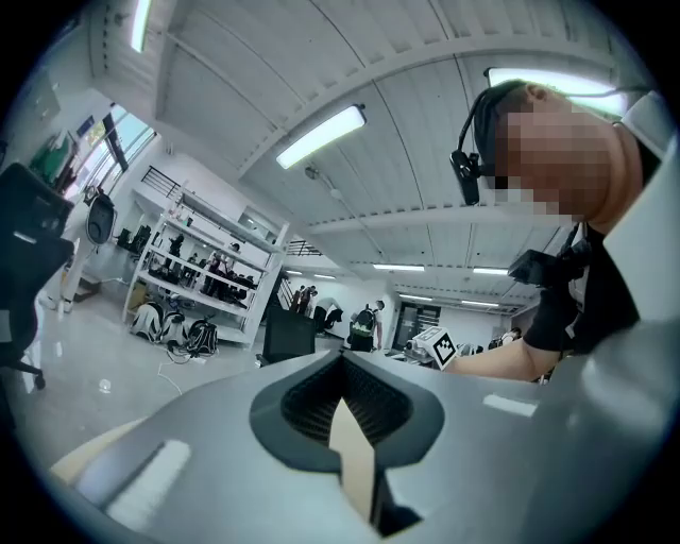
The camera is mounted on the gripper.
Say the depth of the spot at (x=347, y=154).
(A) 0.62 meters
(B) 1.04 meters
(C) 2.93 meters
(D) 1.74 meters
(D) 1.74 meters
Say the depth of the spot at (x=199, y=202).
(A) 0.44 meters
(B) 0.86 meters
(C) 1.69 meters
(C) 1.69 meters
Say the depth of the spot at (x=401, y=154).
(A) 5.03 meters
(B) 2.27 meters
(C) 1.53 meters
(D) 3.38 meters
(C) 1.53 meters
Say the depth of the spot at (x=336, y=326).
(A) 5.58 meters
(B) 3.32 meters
(A) 5.58 meters
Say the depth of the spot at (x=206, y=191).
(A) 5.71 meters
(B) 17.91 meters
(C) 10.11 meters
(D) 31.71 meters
(A) 5.71 meters
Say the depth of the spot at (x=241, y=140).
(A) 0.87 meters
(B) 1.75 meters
(B) 1.75 meters
